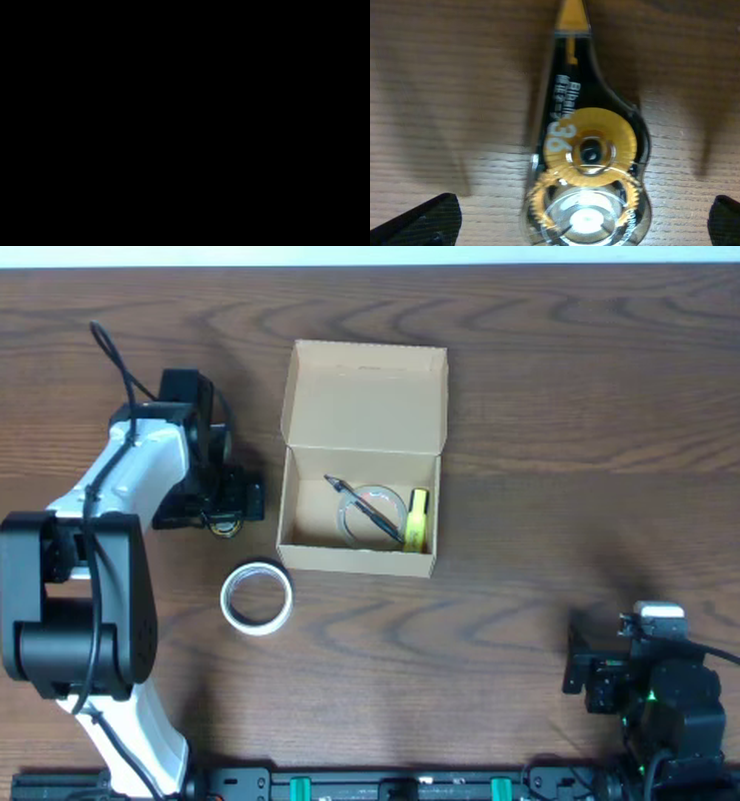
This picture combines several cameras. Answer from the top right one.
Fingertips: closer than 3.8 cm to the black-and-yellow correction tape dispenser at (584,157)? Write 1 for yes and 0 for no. 1
